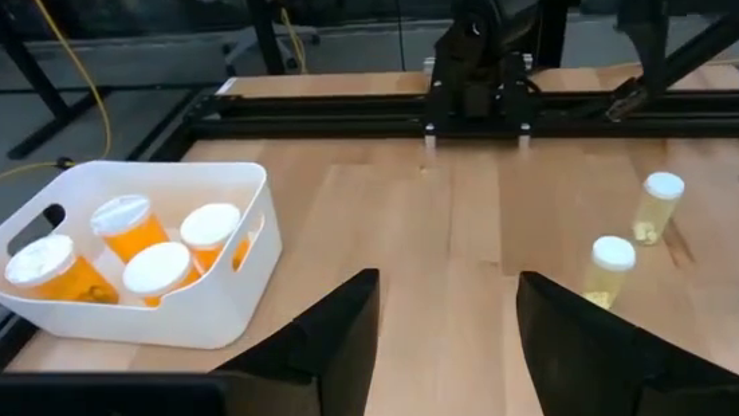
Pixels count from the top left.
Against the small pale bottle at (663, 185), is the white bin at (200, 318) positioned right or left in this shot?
left
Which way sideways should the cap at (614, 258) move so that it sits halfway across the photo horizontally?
left
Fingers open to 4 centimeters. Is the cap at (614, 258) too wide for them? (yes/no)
no
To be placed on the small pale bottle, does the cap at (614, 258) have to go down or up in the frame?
up
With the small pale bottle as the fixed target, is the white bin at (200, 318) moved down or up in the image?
up
